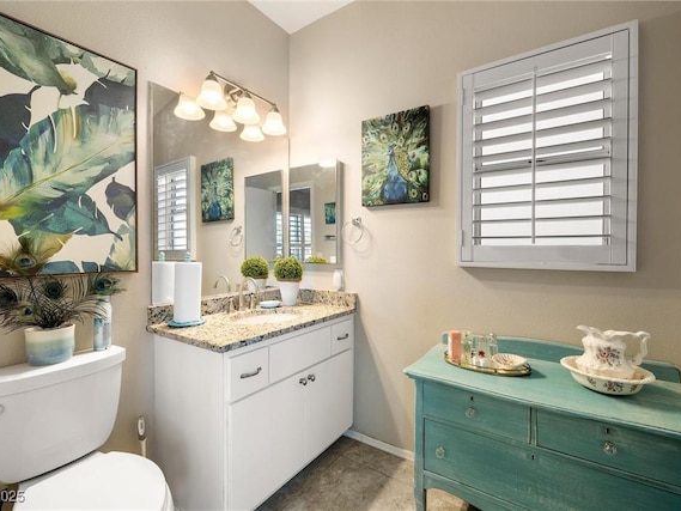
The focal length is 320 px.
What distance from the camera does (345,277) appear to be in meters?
2.20

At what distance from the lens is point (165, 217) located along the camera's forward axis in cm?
168

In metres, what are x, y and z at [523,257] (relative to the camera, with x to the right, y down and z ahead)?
(0.88, 0.01, 1.55)

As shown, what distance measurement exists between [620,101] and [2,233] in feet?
8.13

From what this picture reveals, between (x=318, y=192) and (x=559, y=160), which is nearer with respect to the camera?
(x=559, y=160)

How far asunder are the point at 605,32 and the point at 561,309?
123cm

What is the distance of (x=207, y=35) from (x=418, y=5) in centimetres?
125

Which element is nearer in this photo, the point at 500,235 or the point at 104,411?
the point at 104,411

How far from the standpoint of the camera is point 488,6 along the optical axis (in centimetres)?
168

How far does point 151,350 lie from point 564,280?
203cm

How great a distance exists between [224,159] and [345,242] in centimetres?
93

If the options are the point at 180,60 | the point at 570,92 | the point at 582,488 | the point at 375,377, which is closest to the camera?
the point at 582,488

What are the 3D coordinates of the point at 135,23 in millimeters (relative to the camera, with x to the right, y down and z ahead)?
(-986, -1118, 1548)

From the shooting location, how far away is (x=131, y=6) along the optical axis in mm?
1529

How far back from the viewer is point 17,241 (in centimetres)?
120

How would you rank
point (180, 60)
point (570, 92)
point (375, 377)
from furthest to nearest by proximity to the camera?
point (375, 377)
point (180, 60)
point (570, 92)

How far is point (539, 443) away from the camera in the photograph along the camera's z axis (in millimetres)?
1197

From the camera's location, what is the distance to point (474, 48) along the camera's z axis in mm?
1725

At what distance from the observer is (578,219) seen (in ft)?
4.67

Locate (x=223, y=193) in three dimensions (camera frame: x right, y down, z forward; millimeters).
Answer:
(-729, -386, 1996)

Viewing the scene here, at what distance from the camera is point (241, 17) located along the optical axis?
2.09m

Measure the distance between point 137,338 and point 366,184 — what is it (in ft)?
4.96

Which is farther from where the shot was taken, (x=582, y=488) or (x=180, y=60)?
(x=180, y=60)
